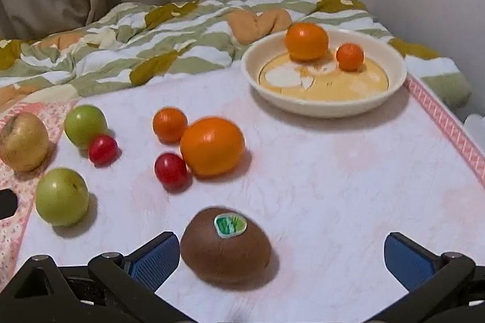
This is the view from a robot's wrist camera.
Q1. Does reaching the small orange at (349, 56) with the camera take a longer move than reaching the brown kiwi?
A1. Yes

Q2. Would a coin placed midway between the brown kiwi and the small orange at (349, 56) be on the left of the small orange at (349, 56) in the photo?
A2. Yes

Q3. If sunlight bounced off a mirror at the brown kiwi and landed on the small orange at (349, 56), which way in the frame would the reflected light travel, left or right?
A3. Right

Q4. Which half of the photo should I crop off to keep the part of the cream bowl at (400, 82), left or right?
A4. Left

